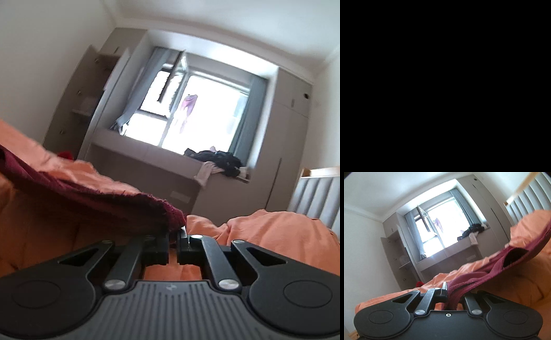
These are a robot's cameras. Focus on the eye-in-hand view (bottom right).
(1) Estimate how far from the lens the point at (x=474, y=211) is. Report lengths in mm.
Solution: 2296 mm
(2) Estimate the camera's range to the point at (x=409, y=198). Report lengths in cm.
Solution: 201.7 cm
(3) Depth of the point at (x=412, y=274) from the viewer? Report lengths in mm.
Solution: 2591 mm
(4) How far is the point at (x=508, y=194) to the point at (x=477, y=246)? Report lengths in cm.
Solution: 133.2 cm
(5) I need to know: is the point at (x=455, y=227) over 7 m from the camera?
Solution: nope
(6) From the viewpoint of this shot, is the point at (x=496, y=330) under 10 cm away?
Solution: yep
